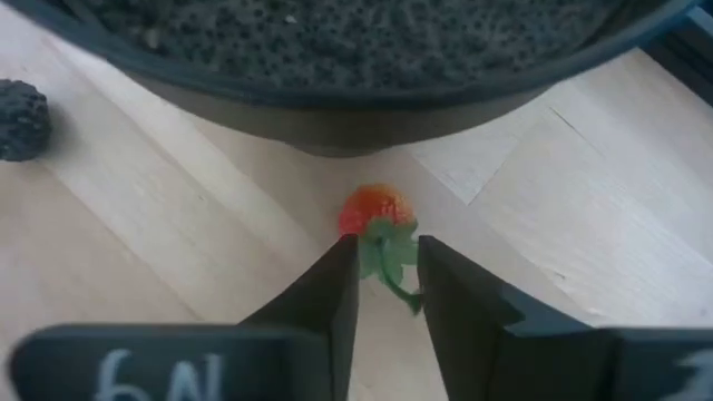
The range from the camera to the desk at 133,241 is 12.8cm.
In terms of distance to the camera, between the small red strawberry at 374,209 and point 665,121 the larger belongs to point 665,121.
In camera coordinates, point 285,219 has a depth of 13.2cm.
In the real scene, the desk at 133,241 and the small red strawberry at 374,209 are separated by 8.7cm, point to point.
